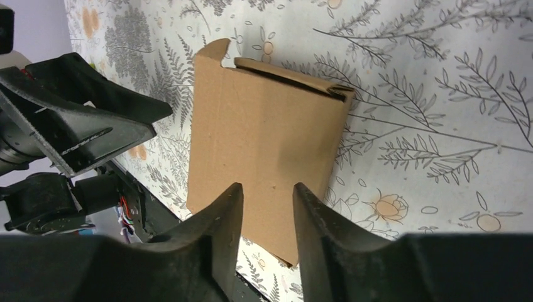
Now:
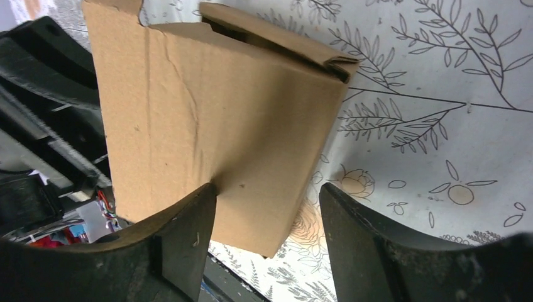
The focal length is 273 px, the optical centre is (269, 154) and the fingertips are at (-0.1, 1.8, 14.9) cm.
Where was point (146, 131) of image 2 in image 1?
[215, 138]
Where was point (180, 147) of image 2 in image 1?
[234, 151]
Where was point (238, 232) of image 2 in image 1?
[269, 233]
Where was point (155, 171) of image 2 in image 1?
[216, 170]
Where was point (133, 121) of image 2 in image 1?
[208, 130]
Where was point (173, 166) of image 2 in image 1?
[228, 166]
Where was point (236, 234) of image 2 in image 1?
[267, 235]
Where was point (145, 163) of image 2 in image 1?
[210, 163]
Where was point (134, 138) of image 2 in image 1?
[207, 142]
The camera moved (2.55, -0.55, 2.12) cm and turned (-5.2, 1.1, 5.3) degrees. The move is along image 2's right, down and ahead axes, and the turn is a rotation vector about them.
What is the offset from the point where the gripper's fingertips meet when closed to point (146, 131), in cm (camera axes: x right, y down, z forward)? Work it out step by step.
Match in image 1: (215, 138)
Lens distortion: small
With the camera's turn undone = (215, 138) rotated by (5.2, -1.1, -5.3) degrees = (207, 118)
Shift in x = 207 - 146 = 61 px
Pixels from centre = 207 - 269 = -62 px
Depth = (focal length × move right - pixels from centre × move ahead) / shift = (273 × 2.55 - (-62) × 2.12) / 61 = (696.15 - (-131.44)) / 61 = 827.59 / 61 = 13.6 cm
Right of the camera = (x - centre x) × depth / focal length = (146 - 269) × 13.6 / 273 = -6.1 cm
Down from the camera = (y - centre y) × depth / focal length = (131 - 154) × 13.6 / 273 = -1.1 cm
From the fingertips = (right, down, depth) - fingertips = (-6.1, -1.1, 13.6) - (-0.1, 1.8, 14.9) = (-6.0, -2.9, -1.3) cm
Would closing now pinch that exact spot? no
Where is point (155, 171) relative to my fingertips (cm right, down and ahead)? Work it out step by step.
Match in image 1: (216, 170)
Lens distortion: small
With the camera's turn undone = (216, 170) rotated by (5.2, -1.1, -5.3) degrees = (211, 150)
Shift in x = 211 - 155 = 56 px
Pixels from centre = 211 - 269 = -58 px
Depth = (focal length × move right - pixels from centre × move ahead) / shift = (273 × 2.55 - (-58) × 2.12) / 56 = (696.15 - (-122.96)) / 56 = 819.11 / 56 = 14.6 cm
Right of the camera = (x - centre x) × depth / focal length = (155 - 269) × 14.6 / 273 = -6.1 cm
Down from the camera = (y - centre y) × depth / focal length = (171 - 154) × 14.6 / 273 = 0.9 cm
From the fingertips = (right, down, depth) - fingertips = (-6.1, 0.9, 14.6) - (-0.1, 1.8, 14.9) = (-6.0, -0.9, -0.3) cm
Would closing now pinch that exact spot? no
